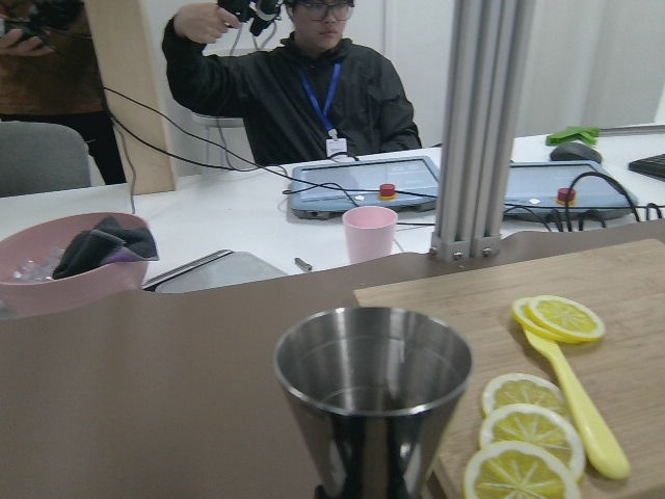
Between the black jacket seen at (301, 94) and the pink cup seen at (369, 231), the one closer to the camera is the pink cup.
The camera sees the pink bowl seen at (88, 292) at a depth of 55 centimetres.
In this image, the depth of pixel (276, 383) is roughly 37 centimetres.
